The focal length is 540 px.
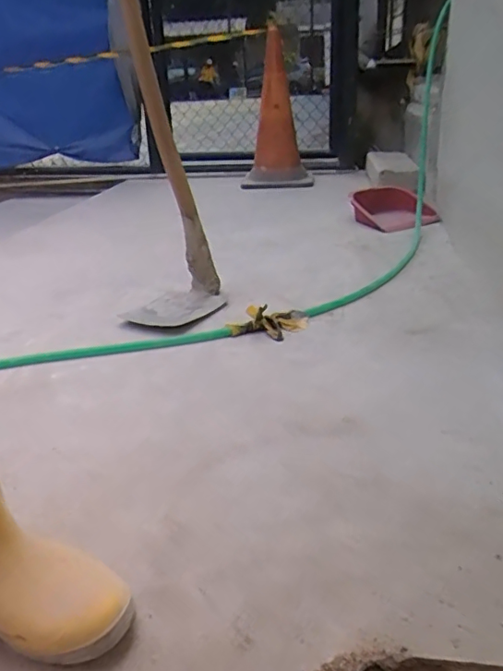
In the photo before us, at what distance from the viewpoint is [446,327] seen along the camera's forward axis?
109.9 cm

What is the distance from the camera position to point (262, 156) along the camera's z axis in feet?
9.033

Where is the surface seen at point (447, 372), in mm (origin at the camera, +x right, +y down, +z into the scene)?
(325, 61, 897)

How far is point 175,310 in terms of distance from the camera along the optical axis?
1.247m

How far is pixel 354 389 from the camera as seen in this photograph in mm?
877

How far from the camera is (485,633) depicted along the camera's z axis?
496 mm

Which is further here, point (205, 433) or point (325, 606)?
point (205, 433)

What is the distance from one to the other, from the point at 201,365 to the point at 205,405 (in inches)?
4.96

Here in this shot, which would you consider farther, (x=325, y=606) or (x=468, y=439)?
(x=468, y=439)

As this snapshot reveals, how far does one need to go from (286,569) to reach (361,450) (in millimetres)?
219

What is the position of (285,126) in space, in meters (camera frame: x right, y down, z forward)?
(0.167, -1.024, 2.611)

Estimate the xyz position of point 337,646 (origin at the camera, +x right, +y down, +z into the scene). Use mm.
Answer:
(77, 281, 495)

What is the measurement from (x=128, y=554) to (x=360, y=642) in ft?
0.841

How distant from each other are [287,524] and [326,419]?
0.223 metres

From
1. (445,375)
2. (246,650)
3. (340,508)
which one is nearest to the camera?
(246,650)

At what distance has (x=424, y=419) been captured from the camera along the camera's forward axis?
0.784 m

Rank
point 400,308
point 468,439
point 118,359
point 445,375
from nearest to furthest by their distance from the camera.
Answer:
1. point 468,439
2. point 445,375
3. point 118,359
4. point 400,308

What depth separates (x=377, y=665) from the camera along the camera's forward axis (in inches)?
19.25

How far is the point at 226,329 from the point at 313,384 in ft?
0.838

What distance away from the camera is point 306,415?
81.9 cm

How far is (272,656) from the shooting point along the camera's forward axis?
0.489 meters

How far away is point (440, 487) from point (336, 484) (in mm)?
126

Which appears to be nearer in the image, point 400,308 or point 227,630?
point 227,630
